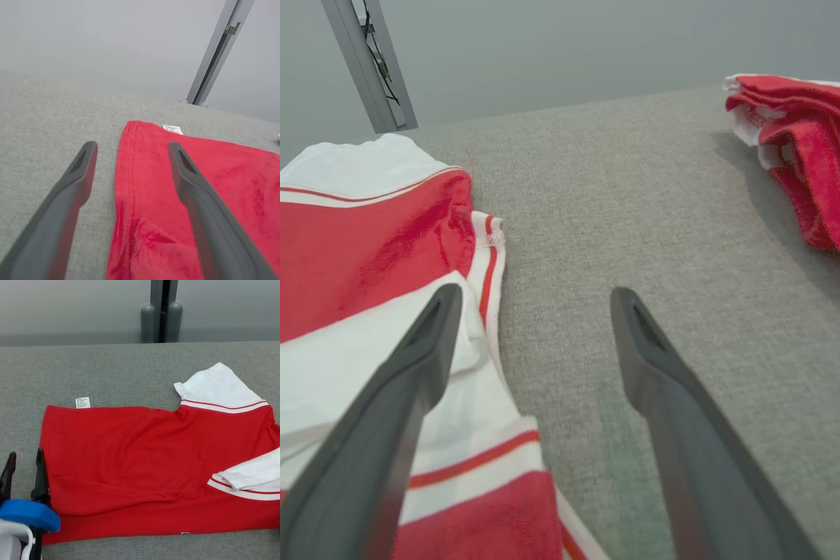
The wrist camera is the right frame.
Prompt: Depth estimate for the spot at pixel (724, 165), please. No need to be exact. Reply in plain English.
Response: I'd say 23 centimeters.

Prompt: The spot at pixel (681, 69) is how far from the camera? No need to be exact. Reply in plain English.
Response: Estimated at 60 centimeters.

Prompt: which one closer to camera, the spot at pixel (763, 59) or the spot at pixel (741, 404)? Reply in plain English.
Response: The spot at pixel (741, 404).

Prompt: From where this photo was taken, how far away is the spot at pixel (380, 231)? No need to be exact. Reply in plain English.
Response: It's roughly 18 centimeters from the lens.

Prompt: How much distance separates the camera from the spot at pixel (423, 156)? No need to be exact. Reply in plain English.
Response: 25 centimeters from the camera.

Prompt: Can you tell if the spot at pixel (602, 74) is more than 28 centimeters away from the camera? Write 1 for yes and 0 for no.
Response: 1

